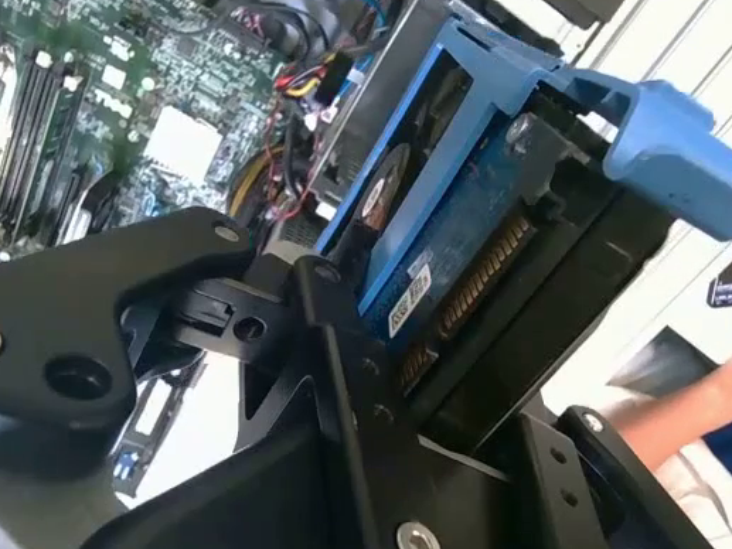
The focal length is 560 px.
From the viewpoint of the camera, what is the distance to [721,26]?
1.268 feet

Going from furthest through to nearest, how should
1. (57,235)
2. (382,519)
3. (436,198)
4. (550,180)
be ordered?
1. (57,235)
2. (436,198)
3. (550,180)
4. (382,519)

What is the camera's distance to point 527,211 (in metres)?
0.089

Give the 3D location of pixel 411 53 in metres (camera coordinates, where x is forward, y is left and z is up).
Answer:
(0.266, -0.021, 0.104)

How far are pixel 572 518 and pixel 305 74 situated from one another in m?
0.217

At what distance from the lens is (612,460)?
0.105 m

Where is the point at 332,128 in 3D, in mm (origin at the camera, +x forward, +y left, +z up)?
(326, 19, 84)

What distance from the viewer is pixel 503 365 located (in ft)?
0.313

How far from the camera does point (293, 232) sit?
38.3 cm

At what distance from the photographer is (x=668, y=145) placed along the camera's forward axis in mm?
75

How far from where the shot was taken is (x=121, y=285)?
0.083 m

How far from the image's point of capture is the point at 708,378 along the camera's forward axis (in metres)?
0.661

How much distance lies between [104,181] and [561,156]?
1.263 ft

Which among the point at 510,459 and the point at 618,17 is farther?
the point at 618,17

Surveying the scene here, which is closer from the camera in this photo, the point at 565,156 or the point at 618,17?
the point at 565,156

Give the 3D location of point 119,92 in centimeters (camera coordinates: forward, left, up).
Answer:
(41.0, 17.7, 13.1)

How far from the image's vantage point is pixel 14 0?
0.384 metres

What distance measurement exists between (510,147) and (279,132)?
1.079ft

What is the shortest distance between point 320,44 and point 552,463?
1.205 feet

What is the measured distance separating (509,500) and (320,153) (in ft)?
0.851

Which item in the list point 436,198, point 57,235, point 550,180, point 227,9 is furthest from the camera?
point 57,235

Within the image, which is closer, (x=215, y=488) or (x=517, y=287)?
(x=215, y=488)

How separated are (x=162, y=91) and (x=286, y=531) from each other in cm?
40.3
